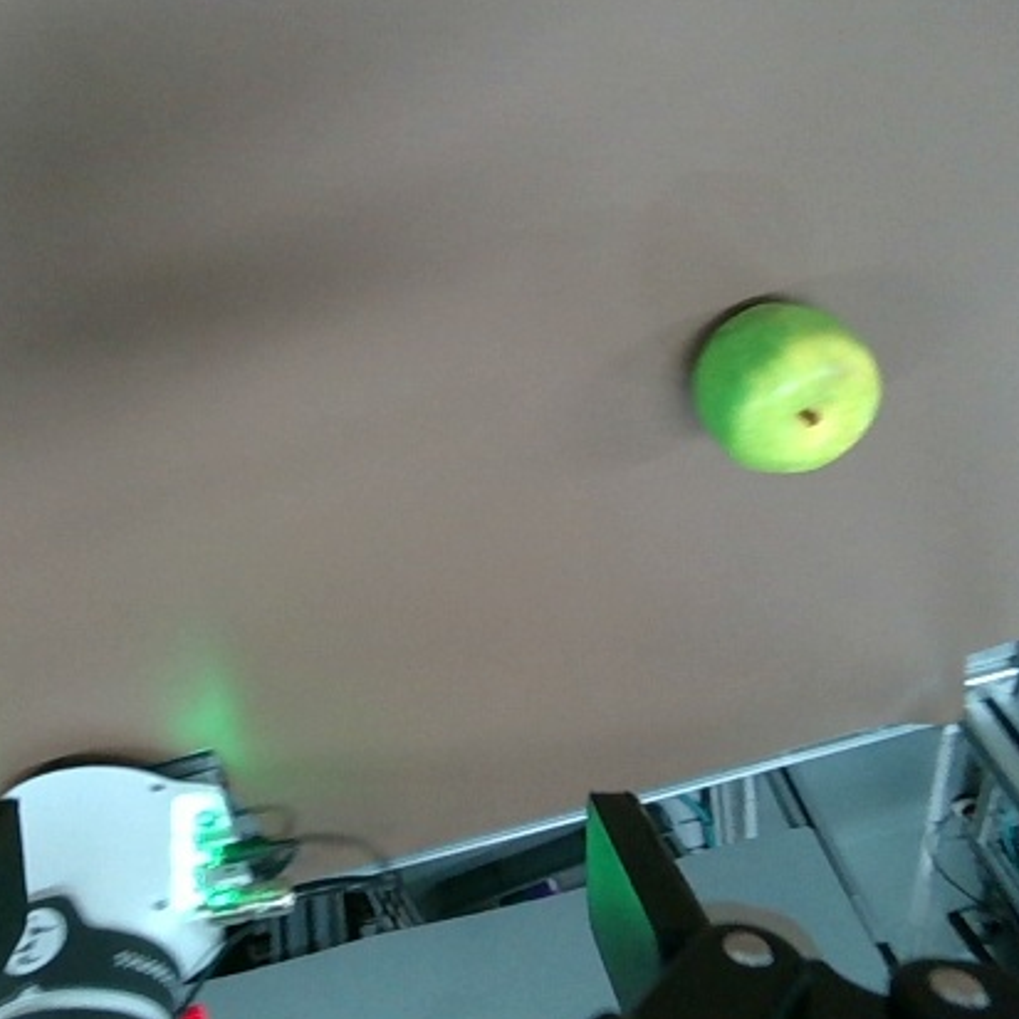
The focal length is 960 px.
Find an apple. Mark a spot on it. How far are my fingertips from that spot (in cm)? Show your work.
Where the fingertips would meet: at (306, 812), depth ≈ 16.4 cm
Apple: at (785, 379), depth ≈ 44.1 cm
Forward = object depth − fingertip depth = 44.1 − 16.4 = 27.7 cm
Right of the fingertips ≈ 20.3 cm
Down from the fingertips ≈ -9.9 cm
Total distance = √(forward² + right² + down²) = √(27.7² + 20.3² + (-9.9)²) = 35.7 cm
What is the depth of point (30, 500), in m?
0.51
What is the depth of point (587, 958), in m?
0.91
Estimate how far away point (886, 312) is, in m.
0.50
